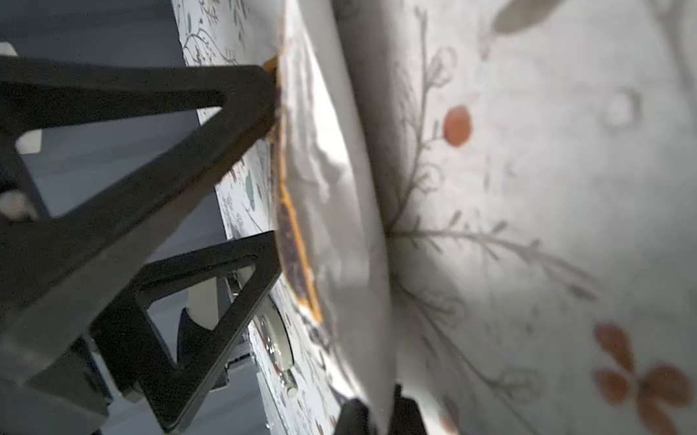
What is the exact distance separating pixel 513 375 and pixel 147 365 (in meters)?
0.150

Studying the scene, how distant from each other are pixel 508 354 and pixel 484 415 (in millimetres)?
18

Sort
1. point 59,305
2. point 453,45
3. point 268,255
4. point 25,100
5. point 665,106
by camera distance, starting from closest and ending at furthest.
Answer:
point 665,106 < point 453,45 < point 59,305 < point 25,100 < point 268,255

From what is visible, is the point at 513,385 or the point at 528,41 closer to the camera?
the point at 528,41

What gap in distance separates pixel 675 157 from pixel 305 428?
0.302 m

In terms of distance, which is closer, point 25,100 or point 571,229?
point 571,229

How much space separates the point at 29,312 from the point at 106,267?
13mm

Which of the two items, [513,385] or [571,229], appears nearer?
[571,229]

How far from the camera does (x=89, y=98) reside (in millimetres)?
104

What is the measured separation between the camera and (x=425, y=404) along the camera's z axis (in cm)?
10.5

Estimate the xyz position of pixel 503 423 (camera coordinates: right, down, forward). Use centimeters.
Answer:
(2.7, 3.2, 7.6)

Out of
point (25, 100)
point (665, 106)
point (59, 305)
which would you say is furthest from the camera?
point (25, 100)

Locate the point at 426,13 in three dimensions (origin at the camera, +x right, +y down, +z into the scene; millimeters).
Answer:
(11, -28, 61)

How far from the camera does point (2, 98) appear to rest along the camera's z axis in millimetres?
99

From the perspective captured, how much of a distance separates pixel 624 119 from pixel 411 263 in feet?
0.181

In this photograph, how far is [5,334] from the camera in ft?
0.235

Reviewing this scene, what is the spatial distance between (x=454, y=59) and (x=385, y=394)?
58mm

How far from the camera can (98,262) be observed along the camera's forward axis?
0.267 ft

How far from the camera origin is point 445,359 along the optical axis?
8.8cm

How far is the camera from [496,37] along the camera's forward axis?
0.050 metres

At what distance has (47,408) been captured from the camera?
9.6 cm

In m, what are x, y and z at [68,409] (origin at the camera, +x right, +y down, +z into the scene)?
(-0.058, 0.037, 0.102)

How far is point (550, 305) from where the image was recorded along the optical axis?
5.6cm
